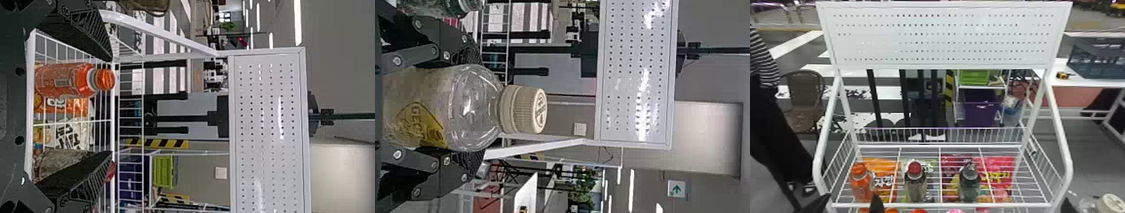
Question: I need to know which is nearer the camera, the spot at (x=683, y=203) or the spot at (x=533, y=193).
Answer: the spot at (x=533, y=193)

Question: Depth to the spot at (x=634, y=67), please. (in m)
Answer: about 0.54 metres

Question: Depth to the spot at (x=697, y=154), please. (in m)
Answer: about 2.05 metres

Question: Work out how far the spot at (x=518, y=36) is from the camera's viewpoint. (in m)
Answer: about 1.80 metres

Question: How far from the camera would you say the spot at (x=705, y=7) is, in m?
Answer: about 2.55 metres

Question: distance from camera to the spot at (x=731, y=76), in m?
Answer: about 2.21 metres

